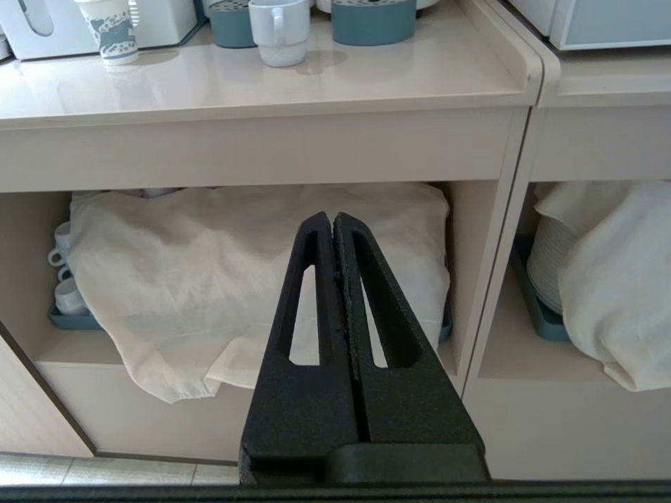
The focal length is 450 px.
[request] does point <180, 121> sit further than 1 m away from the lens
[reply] no
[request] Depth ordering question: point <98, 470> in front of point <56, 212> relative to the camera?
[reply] no
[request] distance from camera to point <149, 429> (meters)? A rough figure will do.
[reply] Roughly 0.97 m.
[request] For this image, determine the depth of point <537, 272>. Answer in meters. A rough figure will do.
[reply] That's 0.88 m.
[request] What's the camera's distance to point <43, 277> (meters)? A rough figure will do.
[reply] It's 0.86 m away.
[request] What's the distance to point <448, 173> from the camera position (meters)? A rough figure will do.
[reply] Its depth is about 0.54 m.
